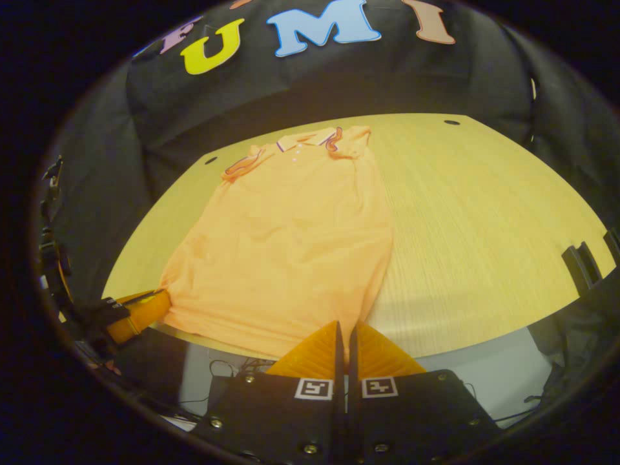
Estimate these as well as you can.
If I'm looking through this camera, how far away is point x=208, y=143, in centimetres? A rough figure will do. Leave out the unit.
75
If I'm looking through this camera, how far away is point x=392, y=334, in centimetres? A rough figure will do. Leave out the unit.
14
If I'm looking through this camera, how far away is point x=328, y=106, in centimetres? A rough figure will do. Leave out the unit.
60
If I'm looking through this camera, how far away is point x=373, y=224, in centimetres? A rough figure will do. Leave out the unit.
24
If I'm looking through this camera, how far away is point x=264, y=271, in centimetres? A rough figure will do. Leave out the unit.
22
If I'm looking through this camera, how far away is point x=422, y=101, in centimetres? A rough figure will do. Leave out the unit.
51
